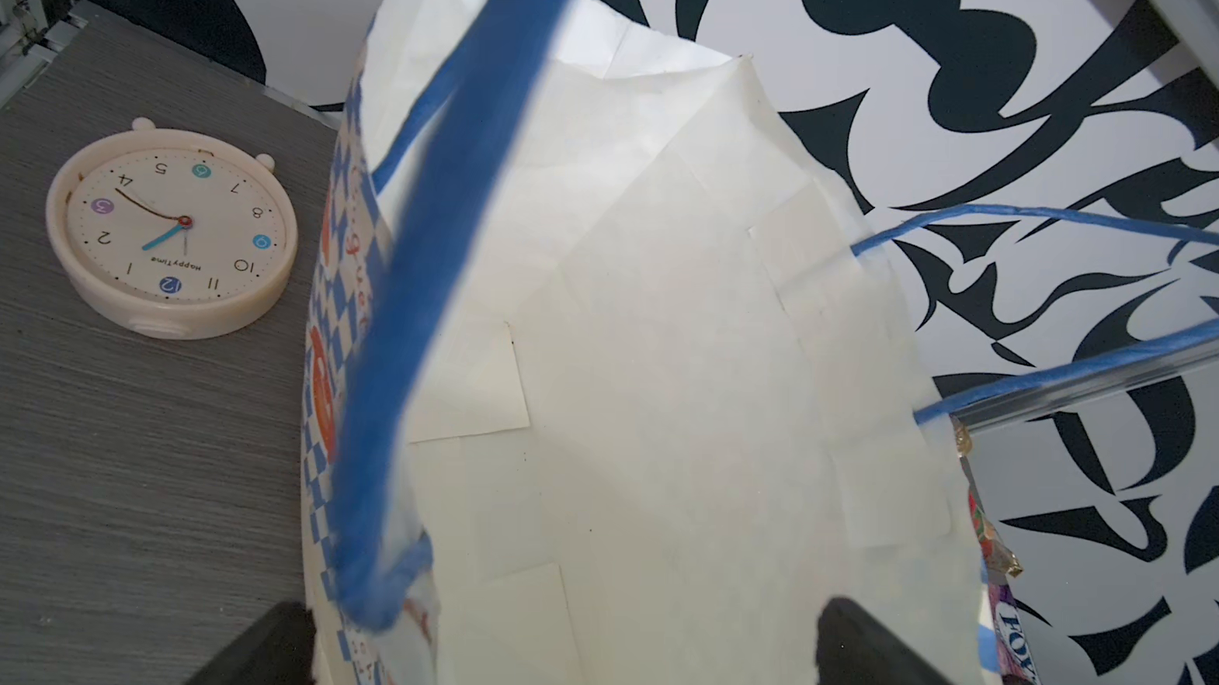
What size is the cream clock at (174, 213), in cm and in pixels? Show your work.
True span ≈ 13.1 cm
Edge pixels: (140, 332), (197, 133)
Apparent span = √((197 − 140)² + (332 − 133)²) = 207 px
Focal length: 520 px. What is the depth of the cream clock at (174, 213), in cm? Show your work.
Depth = focal length × true span / apparent span = 520 × 13.1 / 207 = 32.9 cm
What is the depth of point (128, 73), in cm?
37.4
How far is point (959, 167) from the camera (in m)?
0.491
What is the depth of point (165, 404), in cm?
30.5
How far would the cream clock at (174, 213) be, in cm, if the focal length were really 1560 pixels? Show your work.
Depth = focal length × true span / apparent span = 1560 × 13.1 / 207 = 98.7 cm
